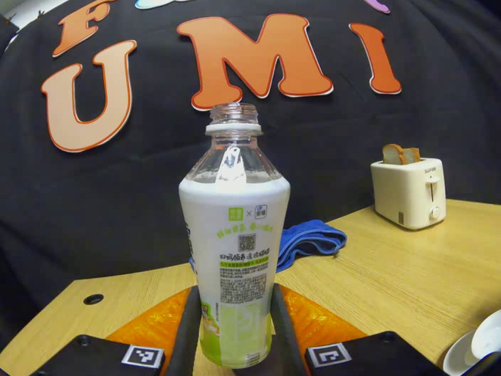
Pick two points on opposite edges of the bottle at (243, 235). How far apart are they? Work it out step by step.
Physical span ≈ 4.3 cm
Edges: (190, 243), (282, 230)
Span in the image = √((282 − 190)² + (243 − 230)²) = 93 px
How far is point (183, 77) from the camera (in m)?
0.43
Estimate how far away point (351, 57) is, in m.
0.45
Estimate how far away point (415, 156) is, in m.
0.40
